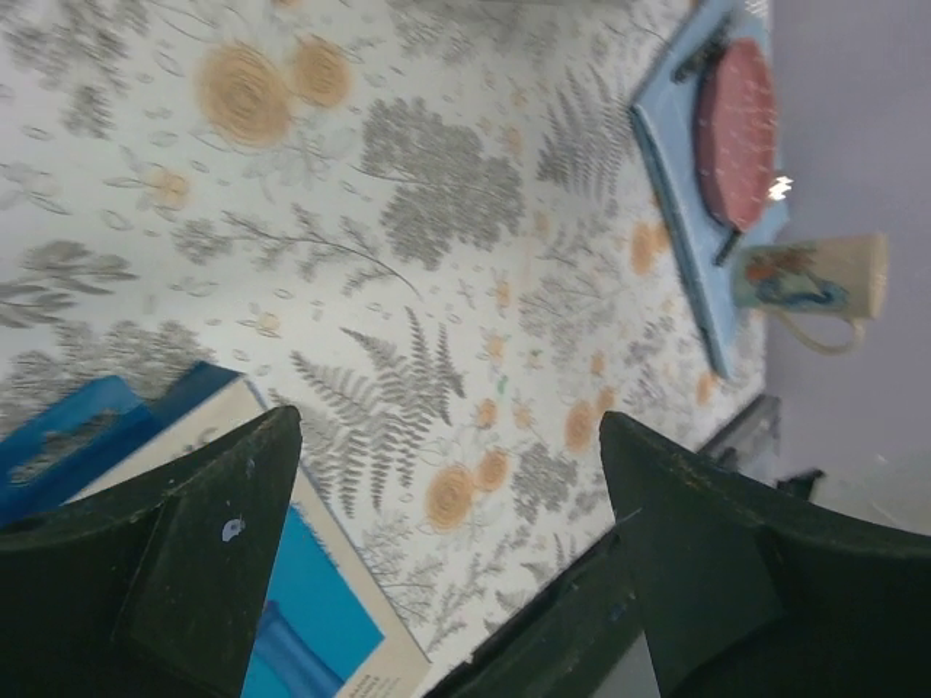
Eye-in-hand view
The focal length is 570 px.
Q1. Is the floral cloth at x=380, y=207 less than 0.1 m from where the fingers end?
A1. No

